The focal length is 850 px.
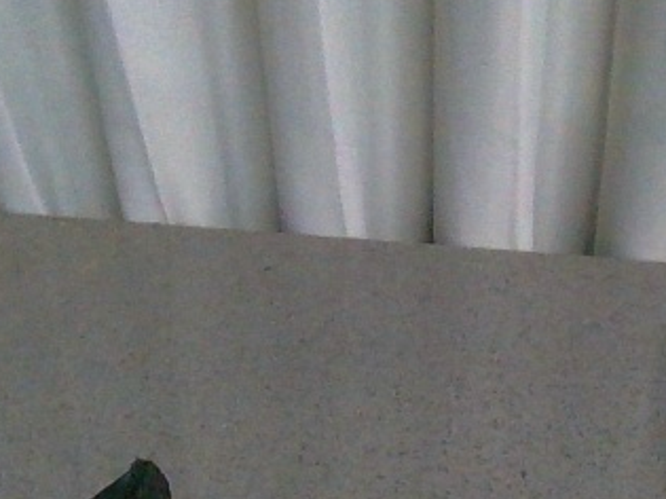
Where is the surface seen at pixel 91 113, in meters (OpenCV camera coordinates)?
(-0.191, -0.108, 0.713)

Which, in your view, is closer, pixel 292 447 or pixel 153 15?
pixel 292 447

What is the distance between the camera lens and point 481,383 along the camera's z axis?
51.4cm

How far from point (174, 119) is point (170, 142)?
0.062ft

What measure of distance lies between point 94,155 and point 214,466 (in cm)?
36.3

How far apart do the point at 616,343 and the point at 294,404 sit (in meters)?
0.220

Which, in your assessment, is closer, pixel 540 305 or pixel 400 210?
pixel 540 305

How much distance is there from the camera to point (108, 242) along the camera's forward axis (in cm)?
72.3

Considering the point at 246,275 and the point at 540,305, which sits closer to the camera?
the point at 540,305

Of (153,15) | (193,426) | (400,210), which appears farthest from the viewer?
(400,210)

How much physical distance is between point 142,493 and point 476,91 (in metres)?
0.550

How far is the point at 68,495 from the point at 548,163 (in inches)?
16.37

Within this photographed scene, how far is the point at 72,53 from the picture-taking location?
690 millimetres

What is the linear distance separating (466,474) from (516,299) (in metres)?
0.201

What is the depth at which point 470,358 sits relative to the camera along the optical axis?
21.35 inches

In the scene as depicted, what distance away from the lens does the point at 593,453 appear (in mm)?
450

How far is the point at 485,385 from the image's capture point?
1.679 feet

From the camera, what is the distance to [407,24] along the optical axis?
632 mm

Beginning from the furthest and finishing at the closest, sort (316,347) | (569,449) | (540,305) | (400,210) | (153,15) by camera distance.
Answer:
(400,210), (153,15), (540,305), (316,347), (569,449)

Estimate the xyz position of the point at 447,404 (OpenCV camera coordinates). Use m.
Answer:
(0.069, 0.093, 0.498)

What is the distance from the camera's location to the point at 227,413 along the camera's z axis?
0.502 m

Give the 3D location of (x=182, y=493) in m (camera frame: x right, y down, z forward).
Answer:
(-0.077, 0.127, 0.441)

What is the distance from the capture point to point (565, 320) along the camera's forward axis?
580mm
